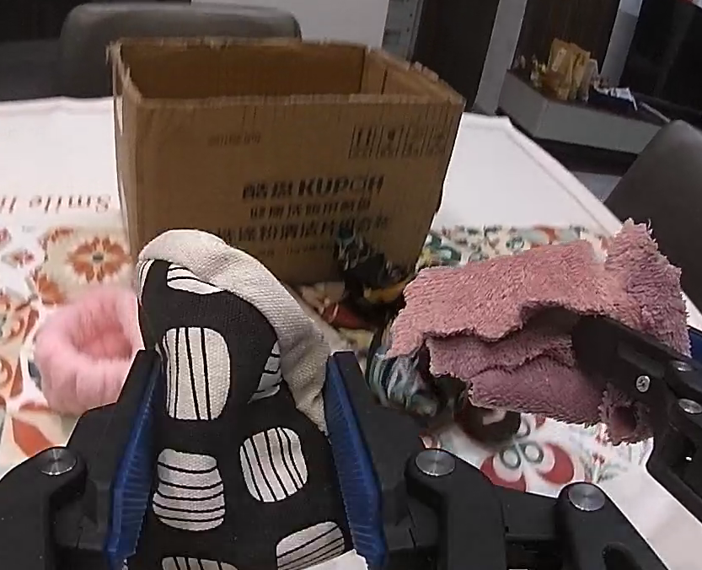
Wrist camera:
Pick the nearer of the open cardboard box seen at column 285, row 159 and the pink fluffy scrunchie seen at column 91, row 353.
The pink fluffy scrunchie.
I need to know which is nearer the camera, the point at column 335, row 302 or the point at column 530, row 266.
The point at column 530, row 266.
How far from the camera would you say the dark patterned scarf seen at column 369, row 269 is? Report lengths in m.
0.347 metres.
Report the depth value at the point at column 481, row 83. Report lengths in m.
2.848 metres.
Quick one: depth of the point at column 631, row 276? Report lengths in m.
0.166 metres.
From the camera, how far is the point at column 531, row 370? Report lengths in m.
0.171 metres.
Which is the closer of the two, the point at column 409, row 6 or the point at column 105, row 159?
The point at column 105, row 159.
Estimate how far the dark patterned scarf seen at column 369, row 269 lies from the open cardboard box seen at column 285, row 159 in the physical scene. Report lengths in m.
0.092 metres.
